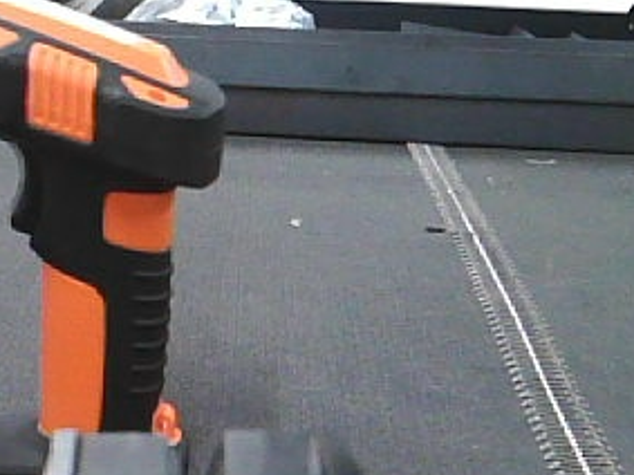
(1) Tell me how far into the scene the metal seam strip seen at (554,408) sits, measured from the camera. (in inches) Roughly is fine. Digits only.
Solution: 20
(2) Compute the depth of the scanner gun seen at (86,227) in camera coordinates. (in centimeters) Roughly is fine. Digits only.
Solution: 36
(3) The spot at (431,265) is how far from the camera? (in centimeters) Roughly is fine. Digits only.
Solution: 67
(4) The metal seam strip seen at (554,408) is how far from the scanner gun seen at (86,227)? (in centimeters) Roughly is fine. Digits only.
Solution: 25
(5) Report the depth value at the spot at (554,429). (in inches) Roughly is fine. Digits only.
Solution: 19
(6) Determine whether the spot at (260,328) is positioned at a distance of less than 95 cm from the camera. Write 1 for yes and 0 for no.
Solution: 1
